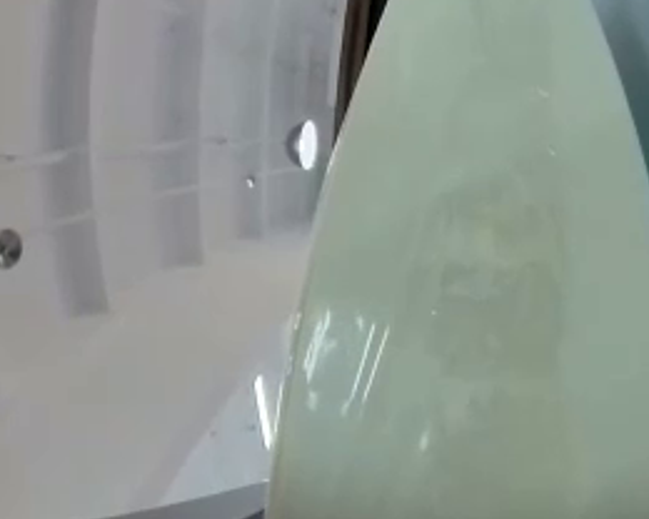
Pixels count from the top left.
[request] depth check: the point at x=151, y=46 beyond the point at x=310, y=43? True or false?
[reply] false
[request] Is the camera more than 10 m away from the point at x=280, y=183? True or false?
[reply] false
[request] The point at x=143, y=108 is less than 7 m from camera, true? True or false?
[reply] true
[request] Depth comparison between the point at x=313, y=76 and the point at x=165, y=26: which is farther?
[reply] point at x=313, y=76
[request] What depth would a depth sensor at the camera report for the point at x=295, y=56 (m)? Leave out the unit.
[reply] 5.21
